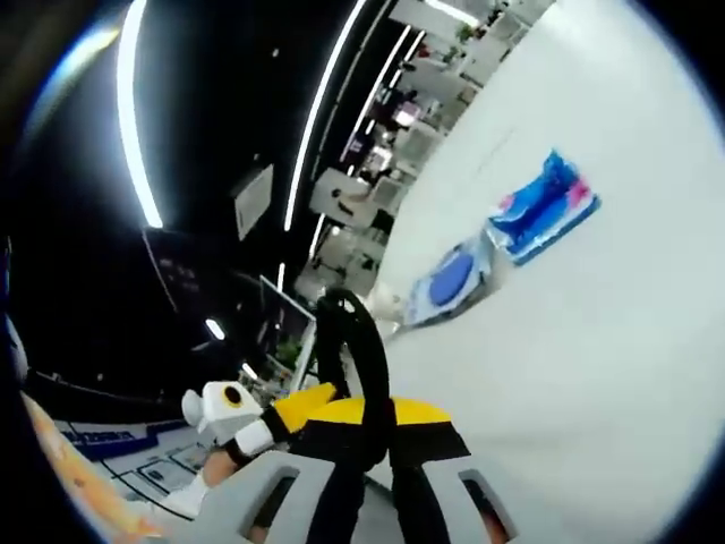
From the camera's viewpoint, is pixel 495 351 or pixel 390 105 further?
pixel 390 105

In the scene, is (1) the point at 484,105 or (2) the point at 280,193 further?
(2) the point at 280,193

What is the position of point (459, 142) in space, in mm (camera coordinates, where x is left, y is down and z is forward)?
(-284, -476, 673)

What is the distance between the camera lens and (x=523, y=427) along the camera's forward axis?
0.139 m

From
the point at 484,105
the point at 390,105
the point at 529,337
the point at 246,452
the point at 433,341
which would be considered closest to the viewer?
the point at 246,452

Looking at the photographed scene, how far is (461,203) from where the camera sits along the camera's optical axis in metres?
0.468

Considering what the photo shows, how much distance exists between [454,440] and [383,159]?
12.631 feet

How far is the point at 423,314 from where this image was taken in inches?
15.86

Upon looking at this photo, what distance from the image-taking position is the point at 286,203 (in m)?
4.553

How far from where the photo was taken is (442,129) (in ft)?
7.498

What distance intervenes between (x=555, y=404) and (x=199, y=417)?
1.062ft

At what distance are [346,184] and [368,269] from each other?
2.006 meters

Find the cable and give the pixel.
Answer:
[354,341]

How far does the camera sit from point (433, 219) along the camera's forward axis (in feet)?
2.000

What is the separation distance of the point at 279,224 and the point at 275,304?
14.944 feet

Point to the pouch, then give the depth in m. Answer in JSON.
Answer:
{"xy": [448, 279], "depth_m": 0.367}

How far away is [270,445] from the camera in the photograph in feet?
0.448

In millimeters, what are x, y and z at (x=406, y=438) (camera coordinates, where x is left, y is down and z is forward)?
(-11, 54, 71)

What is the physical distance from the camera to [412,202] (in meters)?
0.976
